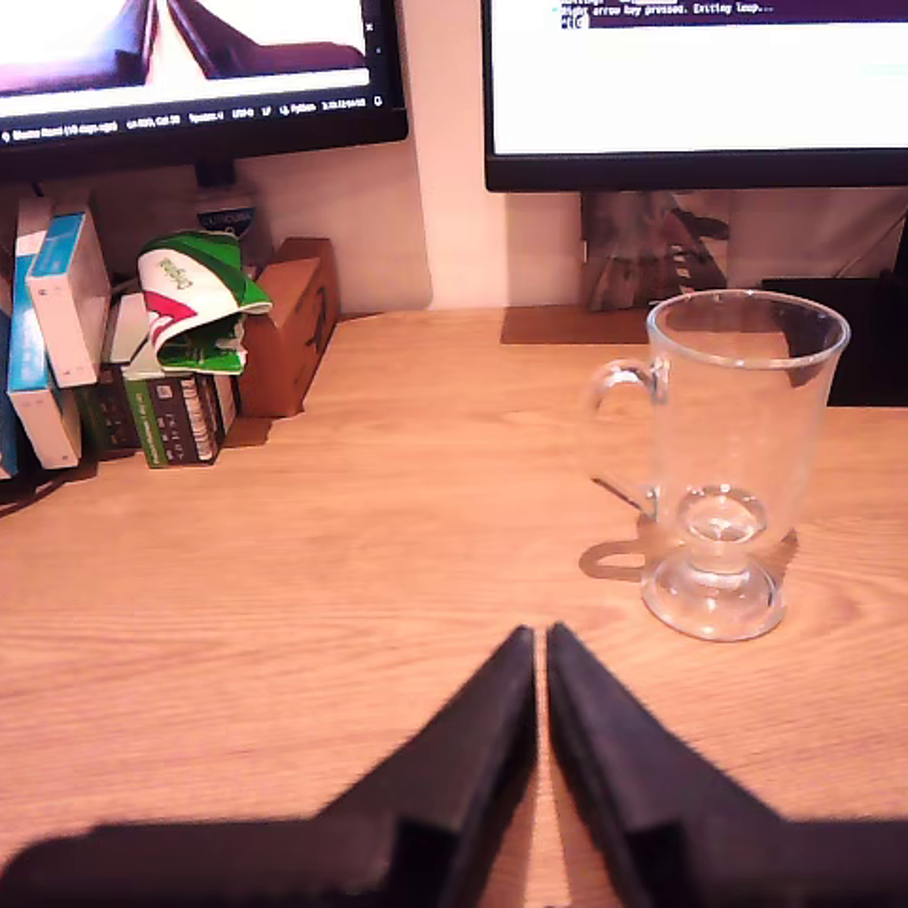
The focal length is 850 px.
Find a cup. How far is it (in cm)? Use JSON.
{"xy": [738, 373], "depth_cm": 25.1}
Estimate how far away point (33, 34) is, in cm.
41.3
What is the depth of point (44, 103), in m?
0.426
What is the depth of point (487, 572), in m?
0.349
